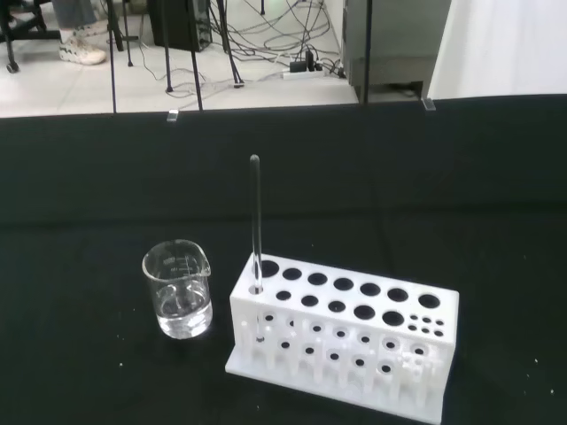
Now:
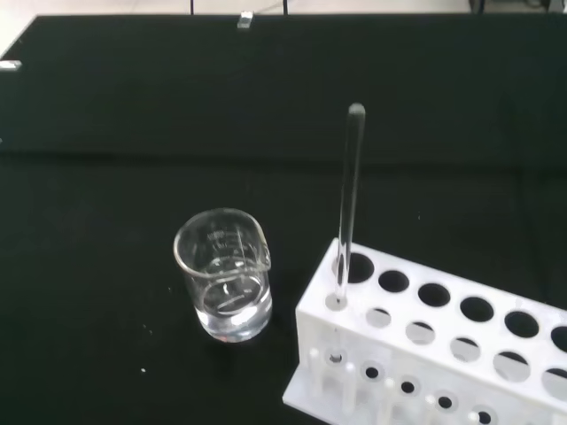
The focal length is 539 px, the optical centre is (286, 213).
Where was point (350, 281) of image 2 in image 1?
[263, 276]
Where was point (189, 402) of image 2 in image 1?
[157, 380]
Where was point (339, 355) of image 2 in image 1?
[262, 336]
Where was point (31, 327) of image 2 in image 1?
[27, 347]
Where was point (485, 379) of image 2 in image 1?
[349, 320]
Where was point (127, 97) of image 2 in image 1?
[81, 179]
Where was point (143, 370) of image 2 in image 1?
[120, 365]
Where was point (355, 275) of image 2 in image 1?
[267, 273]
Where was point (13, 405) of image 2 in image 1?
[22, 400]
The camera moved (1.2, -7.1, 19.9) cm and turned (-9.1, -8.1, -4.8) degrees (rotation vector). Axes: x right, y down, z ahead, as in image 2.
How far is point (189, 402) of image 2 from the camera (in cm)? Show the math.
Same point in image 1: (157, 380)
Lens distortion: small
Corrected for the turn = (157, 380) rotated by (9.1, 8.1, 4.8) degrees = (229, 279)
Parallax in y = 279 − 402 = -123 px
Pixels from centre = 279 − 213 = 66 px
Depth = (focal length × move down − pixels from centre × move ahead) ÷ parallax = (539 × (-7.1) − 66 × 19.9) ÷ (-123) = (-3826.9 − 1313.4) ÷ (-123) = -5140.3 ÷ (-123) = 41.8 cm
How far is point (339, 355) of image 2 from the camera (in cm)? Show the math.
Same point in image 1: (262, 336)
Lens distortion: small
Corrected for the turn = (262, 336) rotated by (9.1, 8.1, 4.8) degrees = (332, 249)
Parallax in y = 249 − 355 = -106 px
Pixels from centre = 249 − 213 = 36 px
Depth = (focal length × move down − pixels from centre × move ahead) ÷ parallax = (539 × (-7.1) − 36 × 19.9) ÷ (-106) = (-3826.9 − 716.4) ÷ (-106) = -4543.3 ÷ (-106) = 42.9 cm
